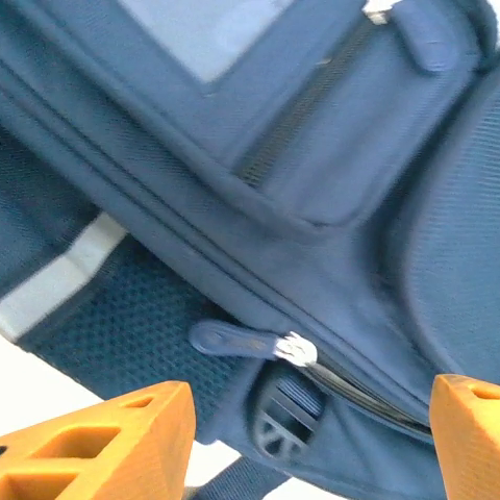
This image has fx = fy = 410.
The TCP, moving up or down in the tool frame to center on the bag at pixel (470, 193), needs to go 1.9 centimeters up.
The distance from the fingertips to the zipper at pixel (216, 338) is 5.4 centimeters.
To be in line with the bag at pixel (470, 193), the fingertips should slide 6.7 centimeters right.
Moving straight along its axis, the tool tip reaches the level of the bag at pixel (470, 193) after 9.1 centimeters.
